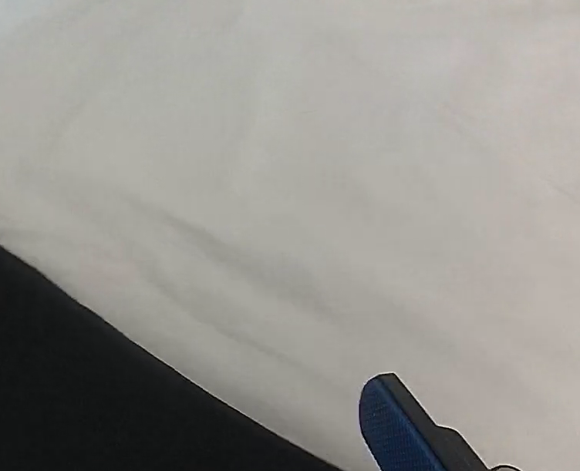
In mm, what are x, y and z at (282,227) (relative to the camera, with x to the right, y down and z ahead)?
(-3, -4, 228)

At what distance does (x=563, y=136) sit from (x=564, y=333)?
0.134 metres

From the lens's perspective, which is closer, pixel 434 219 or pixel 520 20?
pixel 434 219

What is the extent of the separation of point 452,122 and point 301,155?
3.75 inches

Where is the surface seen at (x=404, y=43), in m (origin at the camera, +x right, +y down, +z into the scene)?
(0.088, -0.134, 0.317)

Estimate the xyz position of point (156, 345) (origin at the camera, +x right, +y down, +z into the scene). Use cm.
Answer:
(-5.6, 4.7, 19.3)

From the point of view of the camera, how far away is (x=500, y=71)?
0.299 metres

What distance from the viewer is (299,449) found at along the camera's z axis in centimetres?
16.5

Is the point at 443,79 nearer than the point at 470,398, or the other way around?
the point at 470,398

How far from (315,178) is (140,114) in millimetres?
120

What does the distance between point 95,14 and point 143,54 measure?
0.104 m

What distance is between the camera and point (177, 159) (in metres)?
0.256

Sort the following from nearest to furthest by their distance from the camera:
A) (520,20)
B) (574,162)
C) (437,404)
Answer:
(437,404)
(574,162)
(520,20)

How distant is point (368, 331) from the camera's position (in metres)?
0.196

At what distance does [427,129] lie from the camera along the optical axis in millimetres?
264

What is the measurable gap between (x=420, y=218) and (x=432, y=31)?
0.180m

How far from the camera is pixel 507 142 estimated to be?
0.258 metres

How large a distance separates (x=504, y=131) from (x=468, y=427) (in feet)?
0.571

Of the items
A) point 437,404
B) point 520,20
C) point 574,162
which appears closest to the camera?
point 437,404

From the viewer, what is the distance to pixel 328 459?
0.165 m

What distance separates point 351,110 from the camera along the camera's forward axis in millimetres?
275

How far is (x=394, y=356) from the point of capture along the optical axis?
0.188 m

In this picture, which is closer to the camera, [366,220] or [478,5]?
[366,220]
